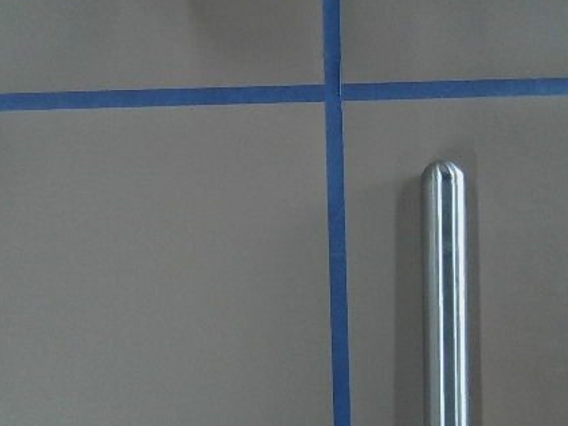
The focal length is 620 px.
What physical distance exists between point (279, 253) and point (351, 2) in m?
0.149

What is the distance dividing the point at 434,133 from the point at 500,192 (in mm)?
51

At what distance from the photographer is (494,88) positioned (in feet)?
1.185

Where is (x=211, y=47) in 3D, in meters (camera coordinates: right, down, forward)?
(-0.041, -0.094, 0.356)

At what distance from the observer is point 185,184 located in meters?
0.356

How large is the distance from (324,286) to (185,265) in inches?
3.16

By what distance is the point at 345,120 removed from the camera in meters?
0.359

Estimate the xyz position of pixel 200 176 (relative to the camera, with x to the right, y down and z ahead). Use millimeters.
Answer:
(-48, -21, 356)

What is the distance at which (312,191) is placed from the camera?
358mm

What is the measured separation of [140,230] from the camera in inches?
13.99

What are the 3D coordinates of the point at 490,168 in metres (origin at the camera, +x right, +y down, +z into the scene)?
(0.119, -0.025, 0.361)

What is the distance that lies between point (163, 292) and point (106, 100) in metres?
0.114

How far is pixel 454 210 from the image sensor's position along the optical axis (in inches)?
13.63

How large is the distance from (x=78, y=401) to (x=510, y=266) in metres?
0.261

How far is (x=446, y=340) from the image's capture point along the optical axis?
348 millimetres

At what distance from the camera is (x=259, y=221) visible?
1.173 feet

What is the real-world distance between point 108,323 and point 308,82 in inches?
7.04

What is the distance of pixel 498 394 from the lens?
0.363 m
